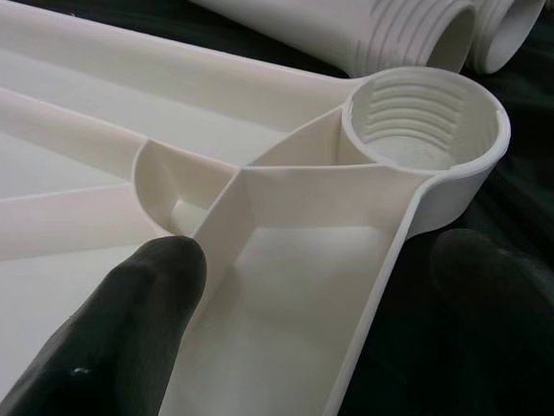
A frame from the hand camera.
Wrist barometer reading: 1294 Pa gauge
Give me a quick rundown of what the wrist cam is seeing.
A white molded plastic piece with raised walls fills most of the view, with a round collar at one corner. Some white tubes lie behind it on a dark surface. Two dark gripper fingers reach in from the bottom and right.

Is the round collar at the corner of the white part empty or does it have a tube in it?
It's empty, with nothing screwed into it.

depth from camera for the spot at pixel <512, 232>
~142mm

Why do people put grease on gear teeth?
It cuts friction and wear where the teeth mesh.

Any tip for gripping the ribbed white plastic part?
Pinch one of its upright walls.

Measure how far the spot at pixel <197, 411> and the threaded socket located at <426, 120> are from each other.
~133mm

Answer this for the image: the threaded socket located at <426, 120> closer to the camera than the spot at pixel <197, 411>? (Y/N)
N

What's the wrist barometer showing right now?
1294 Pa gauge

